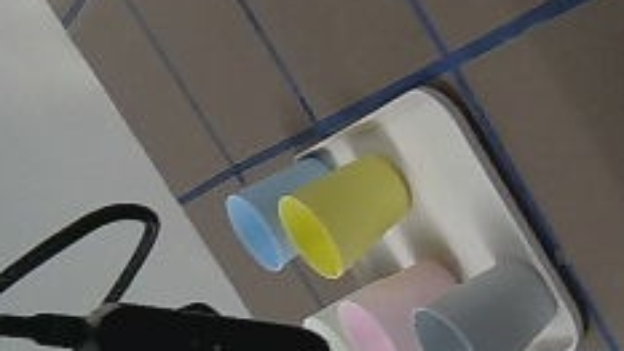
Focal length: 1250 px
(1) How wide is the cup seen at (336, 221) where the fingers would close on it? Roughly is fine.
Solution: It's about 7 cm across.
